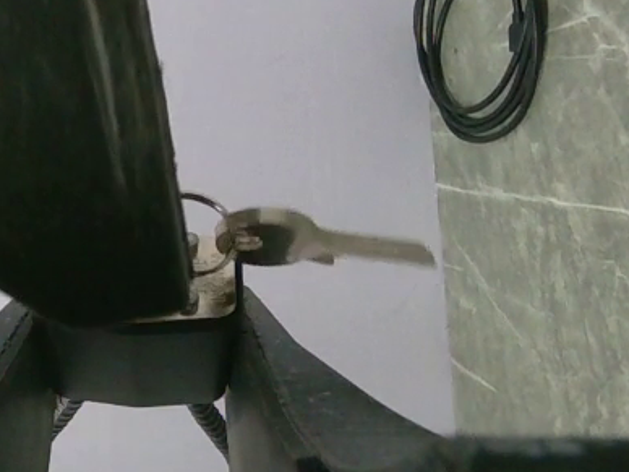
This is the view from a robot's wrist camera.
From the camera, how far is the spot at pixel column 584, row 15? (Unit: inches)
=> 18.8 inches.
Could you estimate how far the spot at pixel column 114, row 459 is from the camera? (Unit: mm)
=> 536 millimetres.
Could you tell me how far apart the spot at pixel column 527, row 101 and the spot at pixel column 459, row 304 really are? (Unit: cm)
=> 17.9 centimetres.
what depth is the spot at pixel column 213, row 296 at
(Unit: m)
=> 0.113 metres.
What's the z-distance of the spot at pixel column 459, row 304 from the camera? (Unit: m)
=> 0.615 metres.
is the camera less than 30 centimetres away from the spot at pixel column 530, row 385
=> No.
